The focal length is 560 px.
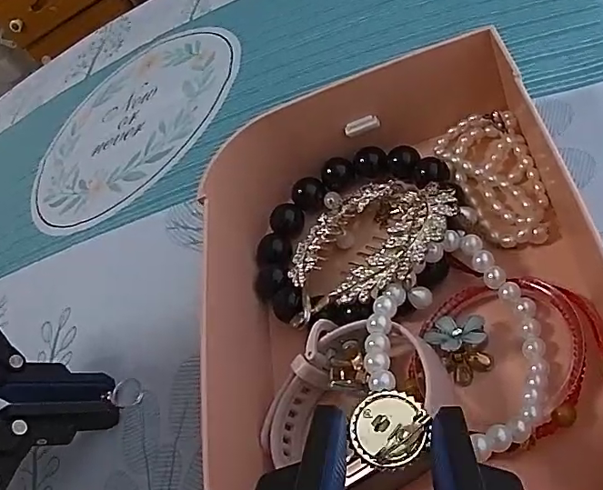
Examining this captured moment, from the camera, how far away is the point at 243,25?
41.1 centimetres

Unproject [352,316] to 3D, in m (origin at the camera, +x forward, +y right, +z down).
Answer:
(0.192, 0.018, 0.025)

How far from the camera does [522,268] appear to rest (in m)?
0.19

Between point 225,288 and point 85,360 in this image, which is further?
point 85,360

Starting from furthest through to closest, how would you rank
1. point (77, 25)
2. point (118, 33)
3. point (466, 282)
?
point (77, 25)
point (118, 33)
point (466, 282)

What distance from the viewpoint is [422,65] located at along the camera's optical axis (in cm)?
21.7

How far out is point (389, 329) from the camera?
173 mm

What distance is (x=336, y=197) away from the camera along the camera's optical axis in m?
0.25

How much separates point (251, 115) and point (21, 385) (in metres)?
0.20

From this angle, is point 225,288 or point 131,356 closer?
point 225,288

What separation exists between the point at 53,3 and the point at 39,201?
91.3cm

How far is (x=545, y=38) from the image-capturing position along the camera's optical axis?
257mm

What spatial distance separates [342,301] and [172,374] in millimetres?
100

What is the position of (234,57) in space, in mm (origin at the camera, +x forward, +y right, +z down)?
(385, -51, -135)

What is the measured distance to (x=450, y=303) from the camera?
0.19 m

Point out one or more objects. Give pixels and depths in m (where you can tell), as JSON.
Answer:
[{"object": "round gold medallion", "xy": [393, 435], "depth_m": 0.121}, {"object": "ring", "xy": [126, 391]}, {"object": "black bead bracelet", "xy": [361, 166]}, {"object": "silver leaf brooch", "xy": [379, 235]}]

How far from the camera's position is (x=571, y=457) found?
0.15 m

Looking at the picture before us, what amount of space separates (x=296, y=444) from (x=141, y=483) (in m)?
0.08
